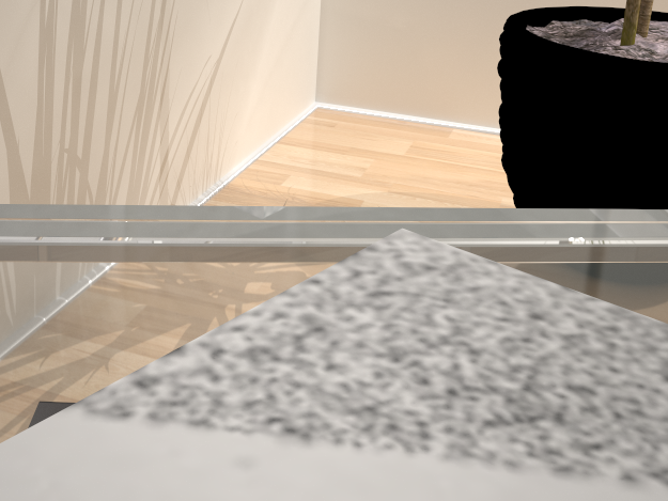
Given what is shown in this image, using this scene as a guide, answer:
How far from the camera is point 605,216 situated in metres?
0.50

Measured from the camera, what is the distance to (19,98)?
958 millimetres

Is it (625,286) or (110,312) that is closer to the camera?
(110,312)

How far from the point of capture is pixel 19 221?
0.44 meters

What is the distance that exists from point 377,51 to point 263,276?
5.08 feet

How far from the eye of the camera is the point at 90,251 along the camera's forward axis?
16.5 inches

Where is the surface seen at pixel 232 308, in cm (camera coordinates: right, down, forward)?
(-4, 2, 38)

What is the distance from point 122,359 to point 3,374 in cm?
4

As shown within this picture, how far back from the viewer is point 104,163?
3.82 ft

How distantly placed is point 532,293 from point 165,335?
7.6 inches

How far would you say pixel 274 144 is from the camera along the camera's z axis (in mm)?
1749

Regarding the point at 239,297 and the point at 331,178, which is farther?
the point at 331,178

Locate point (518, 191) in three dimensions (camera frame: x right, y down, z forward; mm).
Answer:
(248, -80, 1281)

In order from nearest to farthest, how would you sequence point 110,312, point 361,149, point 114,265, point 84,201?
point 110,312 → point 114,265 → point 84,201 → point 361,149

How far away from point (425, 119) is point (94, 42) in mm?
970

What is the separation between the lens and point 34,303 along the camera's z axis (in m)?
0.38

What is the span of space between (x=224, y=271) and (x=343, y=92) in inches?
62.3

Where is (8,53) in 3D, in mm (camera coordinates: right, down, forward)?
(-332, -197, 920)

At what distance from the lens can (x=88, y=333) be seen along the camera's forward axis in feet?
1.18

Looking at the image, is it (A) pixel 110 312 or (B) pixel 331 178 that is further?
(B) pixel 331 178

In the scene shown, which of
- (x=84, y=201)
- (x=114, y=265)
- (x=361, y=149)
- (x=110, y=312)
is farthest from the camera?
(x=361, y=149)

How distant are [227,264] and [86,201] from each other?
769 millimetres

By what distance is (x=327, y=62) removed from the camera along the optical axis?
1.94m
